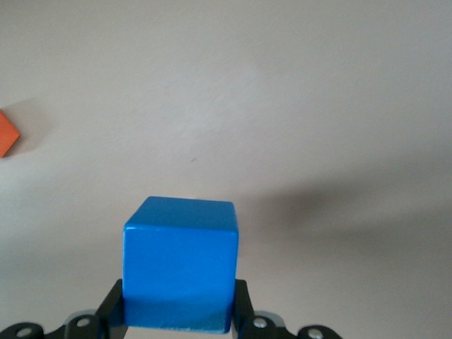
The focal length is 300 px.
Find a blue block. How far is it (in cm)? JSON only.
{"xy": [180, 240], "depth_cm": 13.6}
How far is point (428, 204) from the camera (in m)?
0.307
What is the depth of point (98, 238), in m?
0.407
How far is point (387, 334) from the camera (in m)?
0.336
